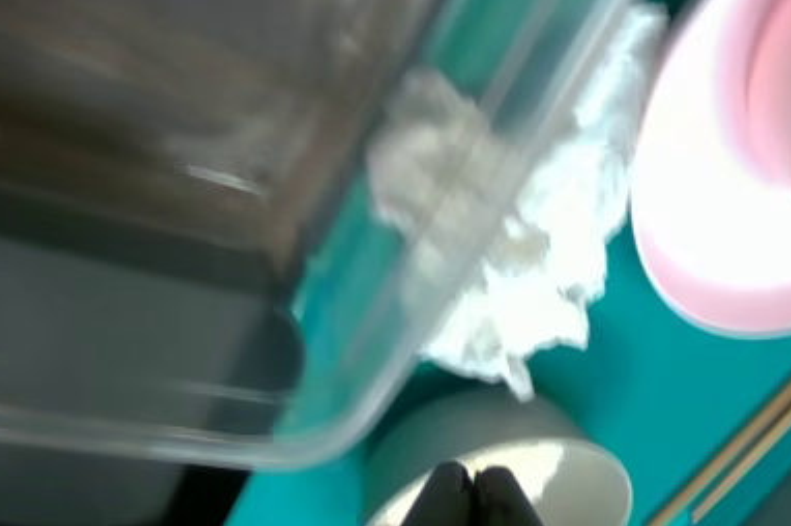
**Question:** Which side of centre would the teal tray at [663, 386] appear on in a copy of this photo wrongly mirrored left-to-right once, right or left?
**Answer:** left

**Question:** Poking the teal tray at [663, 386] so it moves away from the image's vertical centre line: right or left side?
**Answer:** left

